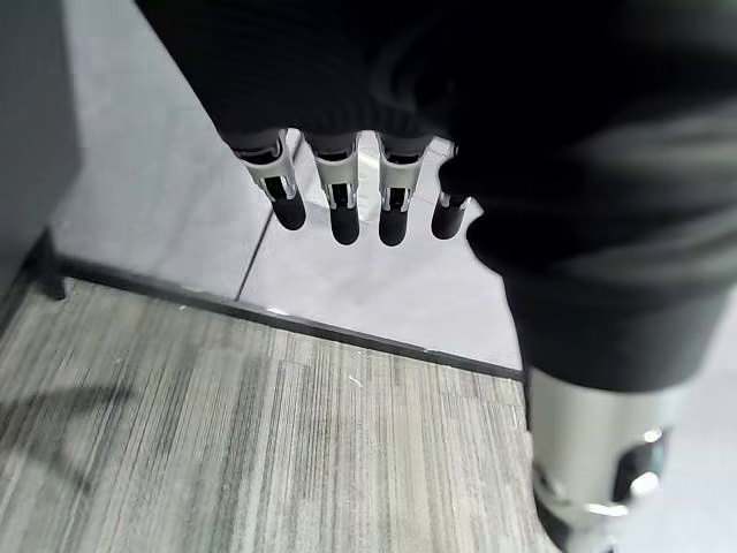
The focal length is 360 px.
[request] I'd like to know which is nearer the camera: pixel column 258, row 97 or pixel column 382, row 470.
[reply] pixel column 258, row 97
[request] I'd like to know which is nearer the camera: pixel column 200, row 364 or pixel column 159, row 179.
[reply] pixel column 159, row 179
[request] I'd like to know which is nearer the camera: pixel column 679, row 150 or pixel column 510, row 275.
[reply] pixel column 679, row 150
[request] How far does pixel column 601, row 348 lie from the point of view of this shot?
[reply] roughly 2.4 inches
